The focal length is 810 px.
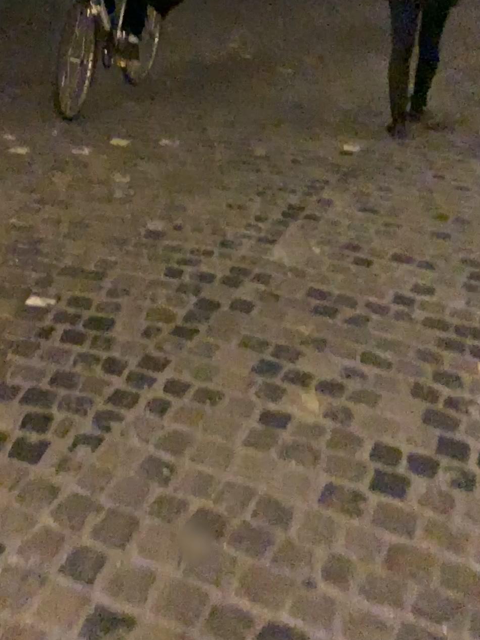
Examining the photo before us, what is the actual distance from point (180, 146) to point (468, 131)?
5.79ft

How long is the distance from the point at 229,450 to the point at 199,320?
642 mm

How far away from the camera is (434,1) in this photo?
4.30m

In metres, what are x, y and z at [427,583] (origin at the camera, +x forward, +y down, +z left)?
(1.67, 0.52, -0.37)

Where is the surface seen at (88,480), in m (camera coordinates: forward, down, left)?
(1.87, 0.37, 0.35)

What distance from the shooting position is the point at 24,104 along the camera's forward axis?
187 inches

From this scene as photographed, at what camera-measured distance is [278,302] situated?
2.71 meters

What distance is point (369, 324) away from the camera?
2624 millimetres

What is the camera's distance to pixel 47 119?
14.8 ft

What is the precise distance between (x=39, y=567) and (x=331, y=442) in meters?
0.79

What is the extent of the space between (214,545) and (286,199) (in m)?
2.14

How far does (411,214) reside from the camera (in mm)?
3526

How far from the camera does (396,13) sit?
4.27 m

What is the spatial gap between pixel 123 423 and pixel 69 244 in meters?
1.12

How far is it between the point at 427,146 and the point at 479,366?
2327mm

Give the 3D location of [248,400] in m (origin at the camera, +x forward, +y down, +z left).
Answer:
(2.20, 0.22, -0.02)

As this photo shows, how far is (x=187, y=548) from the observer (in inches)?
67.0

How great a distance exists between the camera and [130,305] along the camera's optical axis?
103 inches
